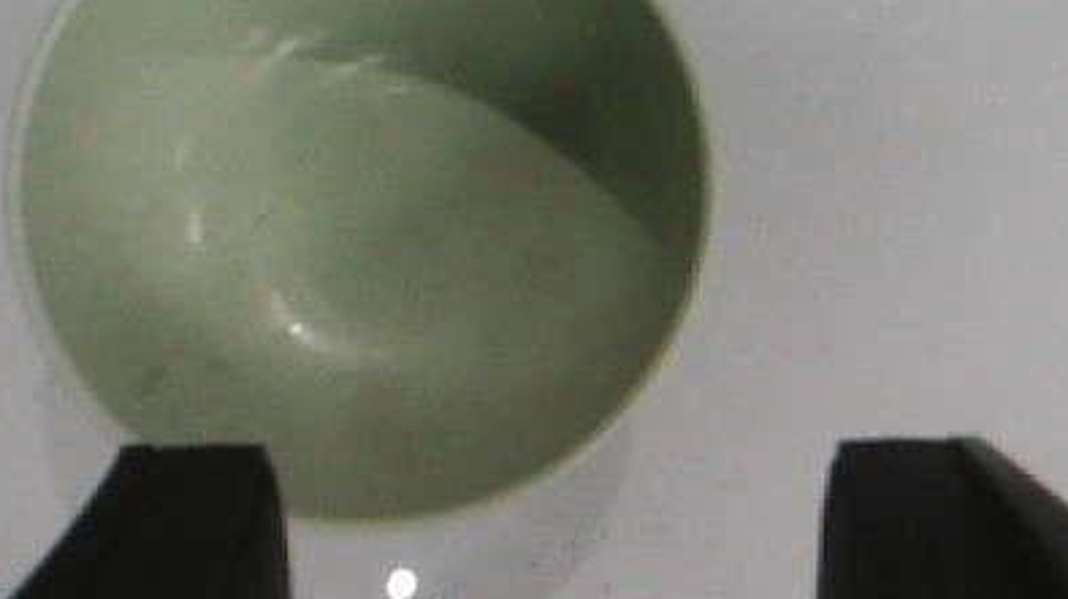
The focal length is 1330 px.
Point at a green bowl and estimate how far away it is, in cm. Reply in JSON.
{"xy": [359, 147], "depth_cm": 30.4}
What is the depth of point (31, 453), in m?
0.303
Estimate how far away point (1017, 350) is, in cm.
29.9
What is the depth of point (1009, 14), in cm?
30.8
